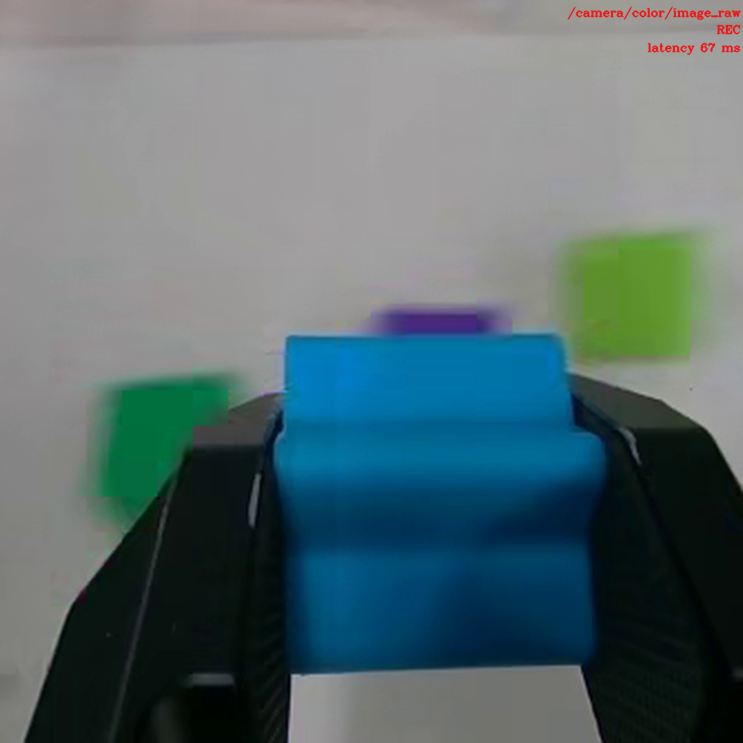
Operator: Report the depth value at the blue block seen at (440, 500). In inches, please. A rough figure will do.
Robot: 3 in
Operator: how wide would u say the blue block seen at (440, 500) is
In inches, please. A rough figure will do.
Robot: 1 in
